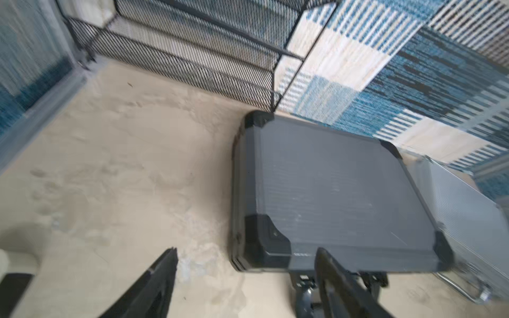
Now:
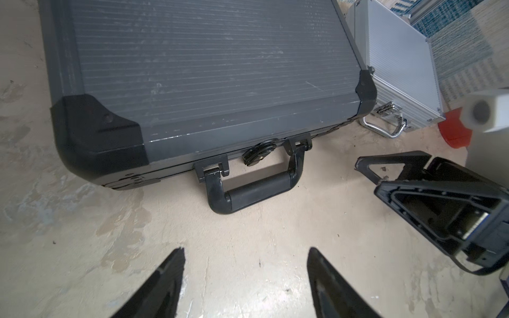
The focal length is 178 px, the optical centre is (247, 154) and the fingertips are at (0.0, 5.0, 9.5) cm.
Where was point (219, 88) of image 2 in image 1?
[331, 224]
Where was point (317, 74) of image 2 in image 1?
[397, 227]
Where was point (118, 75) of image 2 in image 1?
[280, 205]
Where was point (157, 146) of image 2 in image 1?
[297, 258]
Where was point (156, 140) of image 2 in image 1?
[297, 254]
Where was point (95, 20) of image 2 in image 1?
[271, 171]
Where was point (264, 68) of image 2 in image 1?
[360, 215]
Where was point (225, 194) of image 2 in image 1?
[311, 305]
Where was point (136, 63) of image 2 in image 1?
[288, 199]
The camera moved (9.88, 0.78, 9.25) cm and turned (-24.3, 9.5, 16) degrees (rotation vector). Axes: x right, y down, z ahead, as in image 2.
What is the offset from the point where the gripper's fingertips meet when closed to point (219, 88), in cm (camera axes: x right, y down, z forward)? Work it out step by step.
Same point in image 1: (331, 224)
Lens distortion: small
With the camera's turn undone = (331, 224) rotated by (24.3, -9.5, -16) degrees = (299, 125)
Parallax in x = 299 − 219 = 80 px
Pixels from centre = 299 − 247 = 52 px
Depth = (focal length × move right − pixels from centre × move ahead) ÷ parallax = (178 × 9.88 − 52 × 9.25) ÷ 80 = (1758.64 − 481) ÷ 80 = 1277.64 ÷ 80 = 16.0 cm
Right of the camera ≈ -2.5 cm
Down from the camera ≈ -5.6 cm
Offset = (right, down, depth) − fingertips = (-2.5, -5.6, 16.0) − (0.0, 5.0, 9.5) = (-2.5, -10.6, 6.5) cm
Between the fingers? no
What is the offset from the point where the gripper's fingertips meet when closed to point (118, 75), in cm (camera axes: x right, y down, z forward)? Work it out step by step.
Same point in image 1: (280, 205)
Lens distortion: small
With the camera's turn undone = (280, 205) rotated by (24.3, -9.5, -16) degrees = (252, 122)
Parallax in x = 252 − 118 = 134 px
Pixels from centre = 252 − 247 = 5 px
Depth = (focal length × move right − pixels from centre × move ahead) ÷ parallax = (178 × 9.88 − 5 × 9.25) ÷ 134 = (1758.64 − 46.25) ÷ 134 = 1712.39 ÷ 134 = 12.8 cm
Right of the camera ≈ -9.2 cm
Down from the camera ≈ -5.4 cm
Offset = (right, down, depth) − fingertips = (-9.2, -5.4, 12.8) − (0.0, 5.0, 9.5) = (-9.2, -10.4, 3.3) cm
Between the fingers? no
